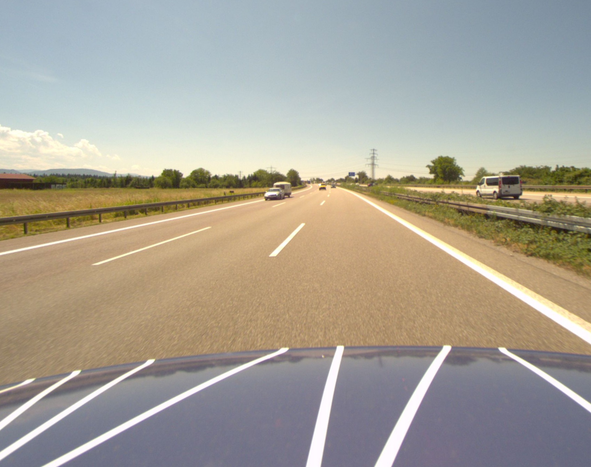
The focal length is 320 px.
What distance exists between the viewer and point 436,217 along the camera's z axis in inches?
503

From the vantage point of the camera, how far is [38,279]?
7317 millimetres

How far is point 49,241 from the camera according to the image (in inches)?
514

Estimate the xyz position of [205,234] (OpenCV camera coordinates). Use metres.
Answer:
(-3.18, -0.04, 12.36)

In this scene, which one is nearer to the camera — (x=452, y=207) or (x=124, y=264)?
(x=124, y=264)

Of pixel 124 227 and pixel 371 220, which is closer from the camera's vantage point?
pixel 371 220

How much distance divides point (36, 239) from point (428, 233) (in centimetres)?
1438

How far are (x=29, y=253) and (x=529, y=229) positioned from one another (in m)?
14.0

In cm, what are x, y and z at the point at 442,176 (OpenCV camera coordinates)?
(3619, -1373, 7149)

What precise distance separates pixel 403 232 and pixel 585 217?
188 inches

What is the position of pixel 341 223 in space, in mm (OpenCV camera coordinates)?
(2015, -436, 13137)

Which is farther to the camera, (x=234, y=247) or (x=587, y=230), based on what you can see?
(x=234, y=247)

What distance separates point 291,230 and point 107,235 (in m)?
7.18

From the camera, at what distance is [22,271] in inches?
324

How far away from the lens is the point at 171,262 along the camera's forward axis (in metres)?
7.96

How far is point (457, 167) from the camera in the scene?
2639 inches

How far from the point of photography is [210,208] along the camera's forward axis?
27067 millimetres

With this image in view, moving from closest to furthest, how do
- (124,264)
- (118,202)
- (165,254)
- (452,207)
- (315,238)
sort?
(124,264), (165,254), (315,238), (452,207), (118,202)

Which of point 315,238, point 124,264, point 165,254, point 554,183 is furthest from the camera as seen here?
point 554,183

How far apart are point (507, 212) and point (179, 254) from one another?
918cm

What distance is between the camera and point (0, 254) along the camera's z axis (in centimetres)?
1072

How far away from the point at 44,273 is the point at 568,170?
45.4 m

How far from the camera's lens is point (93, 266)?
8.22m
